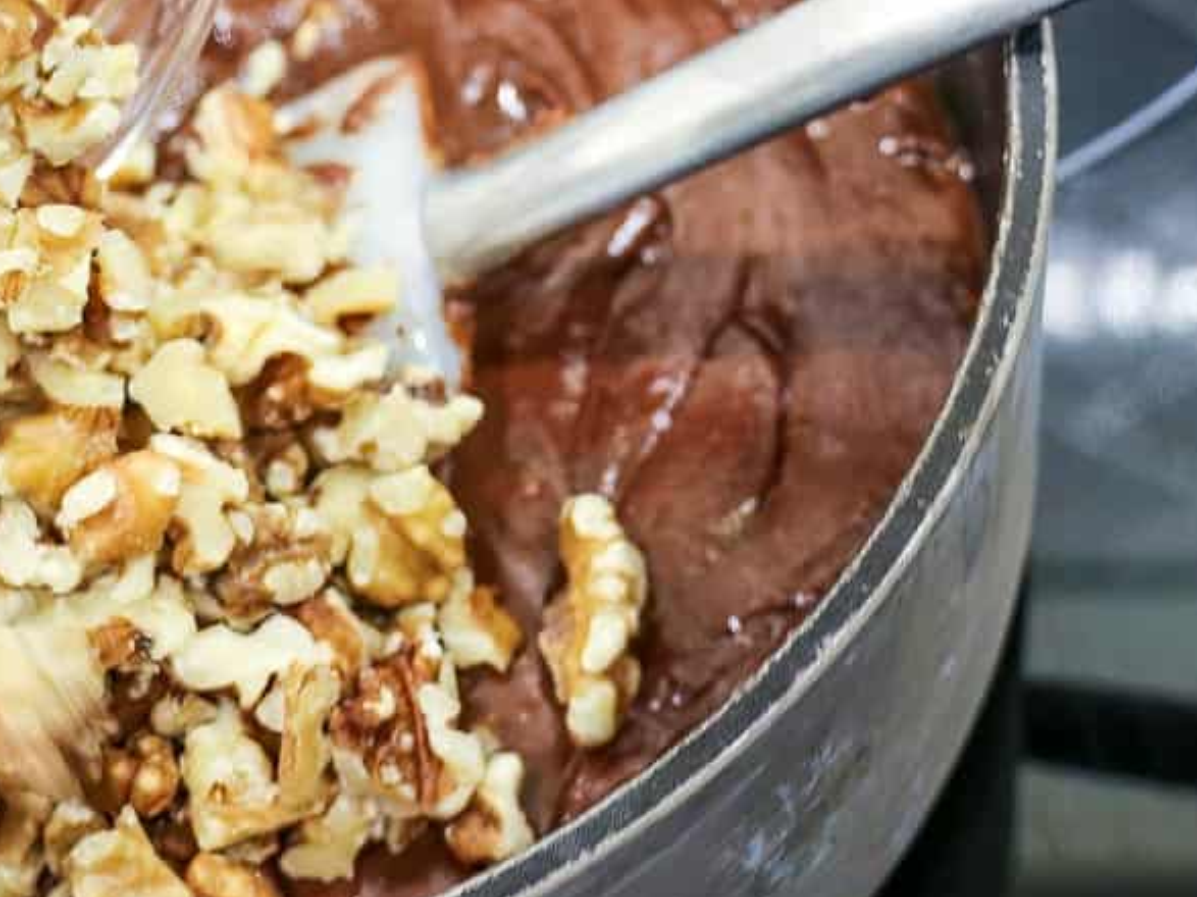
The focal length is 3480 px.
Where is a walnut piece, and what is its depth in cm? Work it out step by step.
Pixel: (596, 620)
Edge pixels: (592, 749), (598, 496)
Size in pixels = sqrt((598 - 592)^2 + (749 - 496)^2) = 253 px
Real size ≈ 2.5 cm
Depth = focal length * real size / size in pixels = 3480 * 2.5 / 253 = 34.4 cm
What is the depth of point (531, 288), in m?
0.378
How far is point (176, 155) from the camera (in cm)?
39.2
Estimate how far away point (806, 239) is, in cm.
37.5
